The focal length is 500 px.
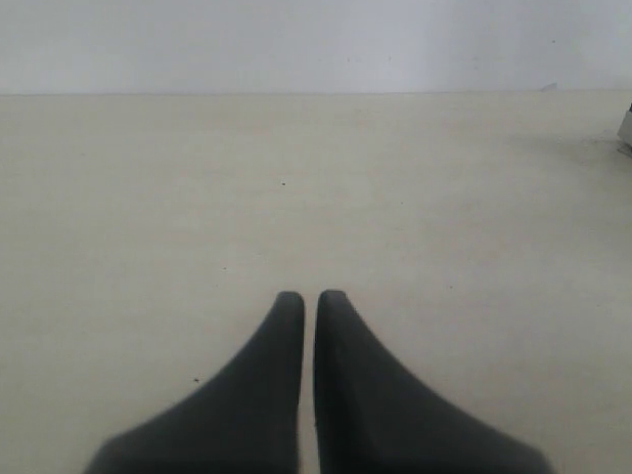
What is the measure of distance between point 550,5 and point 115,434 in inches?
26.00

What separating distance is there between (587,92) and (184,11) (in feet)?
1.790

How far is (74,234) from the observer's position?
43.4cm

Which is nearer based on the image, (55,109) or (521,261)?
(521,261)

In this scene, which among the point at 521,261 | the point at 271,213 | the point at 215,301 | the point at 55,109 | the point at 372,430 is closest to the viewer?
the point at 372,430

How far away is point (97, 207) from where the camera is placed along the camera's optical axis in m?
0.467

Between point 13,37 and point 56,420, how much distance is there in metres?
0.541

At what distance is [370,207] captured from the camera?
18.36 inches

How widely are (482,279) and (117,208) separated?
325mm

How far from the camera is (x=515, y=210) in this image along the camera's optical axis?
1.518 ft

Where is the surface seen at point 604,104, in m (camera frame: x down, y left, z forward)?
(-0.171, -0.375, 0.652)

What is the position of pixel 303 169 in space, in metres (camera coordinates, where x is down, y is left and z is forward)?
(-0.071, 0.013, 0.524)

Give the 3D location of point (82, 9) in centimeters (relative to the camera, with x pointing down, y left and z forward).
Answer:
(-27.9, 28.7, 61.2)

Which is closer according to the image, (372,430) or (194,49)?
(372,430)

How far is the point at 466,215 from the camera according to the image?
456 millimetres

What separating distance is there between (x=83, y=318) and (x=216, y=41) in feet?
1.379

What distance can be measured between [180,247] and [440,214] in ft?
0.756

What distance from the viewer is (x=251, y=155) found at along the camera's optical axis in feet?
1.799

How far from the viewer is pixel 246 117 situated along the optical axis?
630mm

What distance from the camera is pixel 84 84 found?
671mm

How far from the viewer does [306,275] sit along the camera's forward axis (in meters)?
0.391

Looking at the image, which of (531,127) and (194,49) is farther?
(194,49)

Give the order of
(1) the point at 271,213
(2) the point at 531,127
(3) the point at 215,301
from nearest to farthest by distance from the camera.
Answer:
(3) the point at 215,301
(1) the point at 271,213
(2) the point at 531,127
